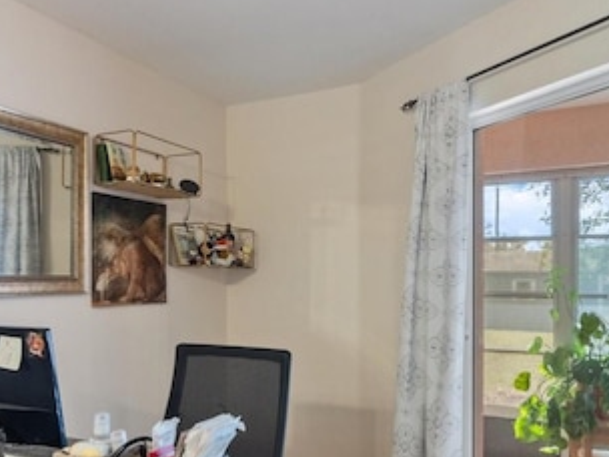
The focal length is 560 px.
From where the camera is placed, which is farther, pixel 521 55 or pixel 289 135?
pixel 289 135

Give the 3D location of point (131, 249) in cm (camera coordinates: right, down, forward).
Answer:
(-97, 13, 304)

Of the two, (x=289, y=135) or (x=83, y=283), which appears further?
(x=289, y=135)

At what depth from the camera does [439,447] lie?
2671 mm

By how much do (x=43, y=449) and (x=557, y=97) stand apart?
2.45 meters

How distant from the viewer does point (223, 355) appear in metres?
1.99

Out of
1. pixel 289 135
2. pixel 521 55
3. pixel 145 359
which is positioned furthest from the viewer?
pixel 289 135

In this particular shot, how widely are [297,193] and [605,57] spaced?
1920 mm

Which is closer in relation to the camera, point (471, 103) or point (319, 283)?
point (471, 103)

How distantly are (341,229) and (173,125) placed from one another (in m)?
1.23

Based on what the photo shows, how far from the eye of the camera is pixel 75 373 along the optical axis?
8.57 ft

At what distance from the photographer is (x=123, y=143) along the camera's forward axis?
3.03m

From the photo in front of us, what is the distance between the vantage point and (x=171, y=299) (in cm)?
334

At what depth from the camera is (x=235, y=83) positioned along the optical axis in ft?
11.8

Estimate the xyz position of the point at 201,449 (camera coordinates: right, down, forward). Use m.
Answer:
(-0.22, 0.47, 1.11)

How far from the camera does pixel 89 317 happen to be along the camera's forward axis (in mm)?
2736

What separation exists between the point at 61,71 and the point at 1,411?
183cm

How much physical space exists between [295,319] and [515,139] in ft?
5.59

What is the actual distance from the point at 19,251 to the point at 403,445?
2.11 meters

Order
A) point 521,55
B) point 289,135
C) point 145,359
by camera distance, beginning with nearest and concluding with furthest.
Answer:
1. point 521,55
2. point 145,359
3. point 289,135

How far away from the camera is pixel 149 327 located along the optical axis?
3.13 meters

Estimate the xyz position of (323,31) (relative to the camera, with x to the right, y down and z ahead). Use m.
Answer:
(0.08, -0.95, 2.93)

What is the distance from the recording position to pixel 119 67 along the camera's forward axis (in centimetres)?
309
